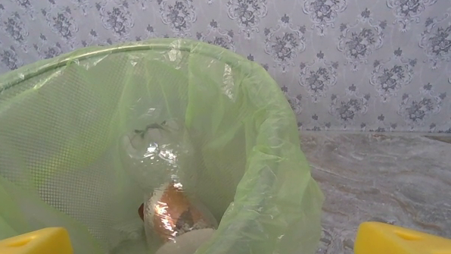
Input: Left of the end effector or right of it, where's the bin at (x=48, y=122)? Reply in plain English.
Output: The bin? left.
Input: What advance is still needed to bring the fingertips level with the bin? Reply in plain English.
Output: Roughly 0.193m ahead of the tips.
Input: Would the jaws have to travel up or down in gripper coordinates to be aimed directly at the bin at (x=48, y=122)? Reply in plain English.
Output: It's down in the gripper's frame.
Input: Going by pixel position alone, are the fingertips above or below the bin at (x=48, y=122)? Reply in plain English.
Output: The fingertips appear below the bin at (x=48, y=122) in the photo.
